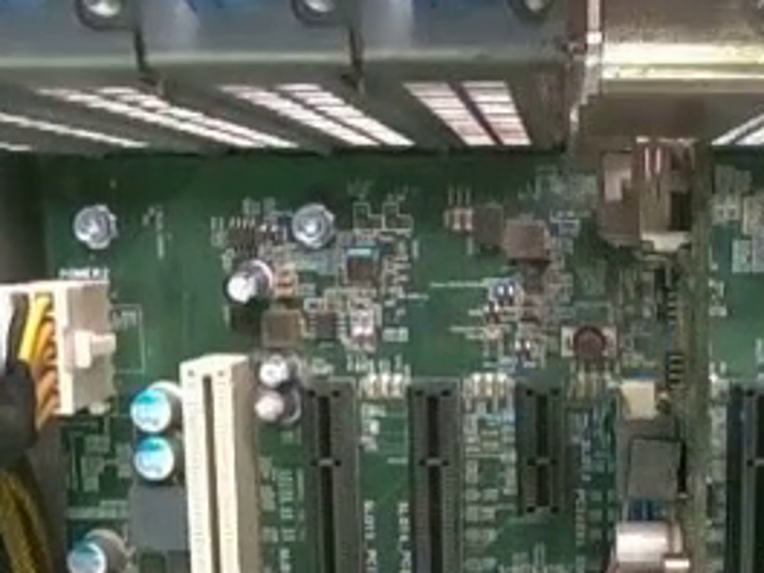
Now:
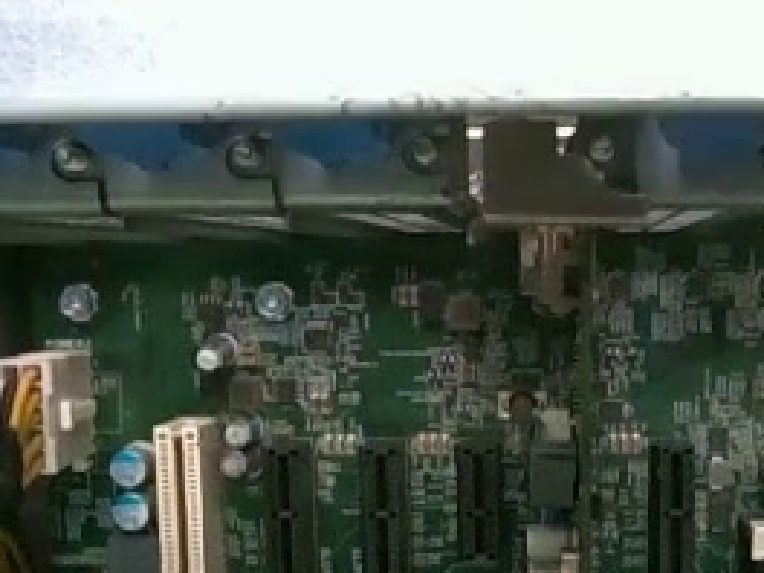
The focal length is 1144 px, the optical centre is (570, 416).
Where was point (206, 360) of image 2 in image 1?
[238, 290]
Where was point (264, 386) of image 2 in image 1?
[302, 320]
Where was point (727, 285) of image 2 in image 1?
out of view
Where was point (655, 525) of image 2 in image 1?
[736, 475]
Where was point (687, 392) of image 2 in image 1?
out of view
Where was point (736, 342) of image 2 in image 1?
out of view
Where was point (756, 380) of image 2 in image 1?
out of view
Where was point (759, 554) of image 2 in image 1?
out of view
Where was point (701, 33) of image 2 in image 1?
out of view
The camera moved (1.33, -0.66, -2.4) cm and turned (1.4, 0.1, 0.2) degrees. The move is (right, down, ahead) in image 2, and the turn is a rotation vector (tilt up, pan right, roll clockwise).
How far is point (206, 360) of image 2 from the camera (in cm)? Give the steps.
Match in image 1: (238, 290)
Lens distortion: small
With the camera's turn undone = (238, 290) rotated by (-1.4, -0.1, -0.2) degrees = (236, 319)
Disparity in y = 319 - 360 = -41 px
Pixels from centre = 319 - 416 = -97 px
Depth = (focal length * move down - pixels from centre * move ahead) / disparity = (1144 * (-0.66) - (-97) * (-2.4)) / (-41) = (-755.04 - 232.8) / (-41) = -987.84 / (-41) = 24.1 cm
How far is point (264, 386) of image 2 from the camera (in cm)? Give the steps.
Match in image 1: (302, 320)
Lens distortion: small
With the camera's turn undone = (302, 320) rotated by (-1.4, -0.1, -0.2) degrees = (300, 349)
Disparity in y = 349 - 386 = -37 px
Pixels from centre = 349 - 416 = -67 px
Depth = (focal length * move down - pixels from centre * move ahead) / disparity = (1144 * (-0.66) - (-67) * (-2.4)) / (-37) = (-755.04 - 160.8) / (-37) = -915.84 / (-37) = 24.8 cm
